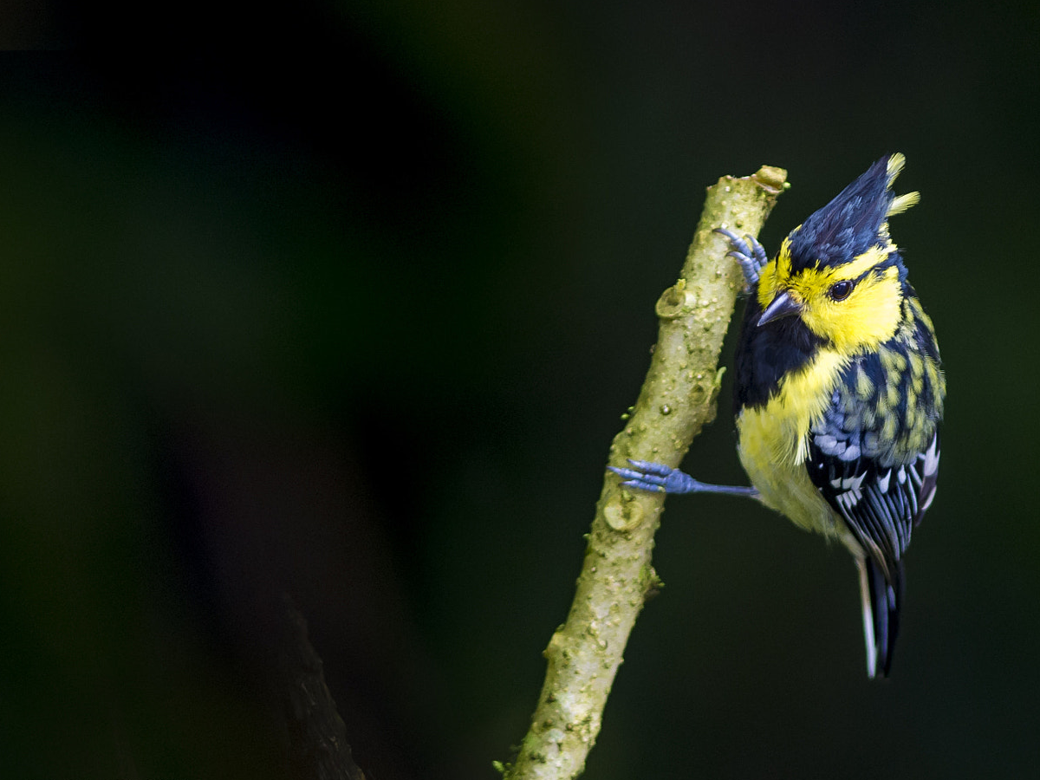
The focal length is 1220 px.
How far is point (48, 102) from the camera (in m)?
0.204
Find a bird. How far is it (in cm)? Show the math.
Pixel: (835, 390)
Opposite edges: (830, 203), (872, 678)
Span in pixels = √((872 − 830)² + (678 − 203)²) = 477 px
True span ≈ 11.0 cm
Depth = focal length × true span / span in pixels = 1220 × 11.0 / 477 = 28.1 cm
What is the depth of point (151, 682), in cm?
20.4
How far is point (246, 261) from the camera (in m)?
0.218
